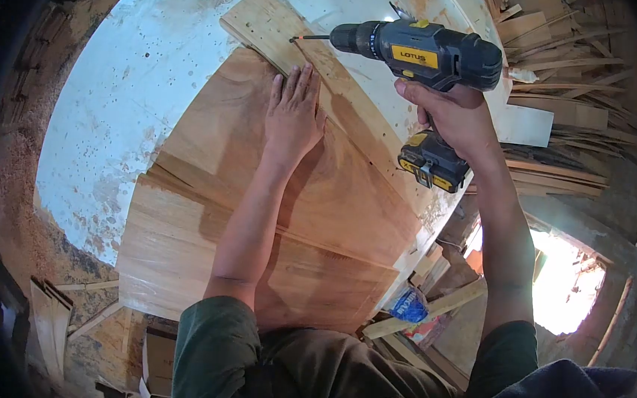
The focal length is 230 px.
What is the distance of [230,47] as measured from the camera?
315mm

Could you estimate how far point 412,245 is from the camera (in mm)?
774

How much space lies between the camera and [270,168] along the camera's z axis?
33.1 centimetres

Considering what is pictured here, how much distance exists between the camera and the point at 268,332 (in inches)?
20.34

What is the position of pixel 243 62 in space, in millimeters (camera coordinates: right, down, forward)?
(-127, -224, 319)

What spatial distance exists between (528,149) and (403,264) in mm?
2007

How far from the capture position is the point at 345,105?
438mm

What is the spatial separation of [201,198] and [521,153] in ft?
7.85

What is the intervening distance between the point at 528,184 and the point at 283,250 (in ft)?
7.49

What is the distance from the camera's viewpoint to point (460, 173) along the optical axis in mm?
253

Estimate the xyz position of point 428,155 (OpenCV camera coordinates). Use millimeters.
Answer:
(144, -58, 276)

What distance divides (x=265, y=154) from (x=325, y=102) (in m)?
0.17

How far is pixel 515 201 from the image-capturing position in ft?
0.65

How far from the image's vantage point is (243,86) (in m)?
0.33

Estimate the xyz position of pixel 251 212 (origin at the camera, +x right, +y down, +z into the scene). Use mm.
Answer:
(-101, 19, 335)

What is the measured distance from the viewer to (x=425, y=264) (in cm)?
178.5
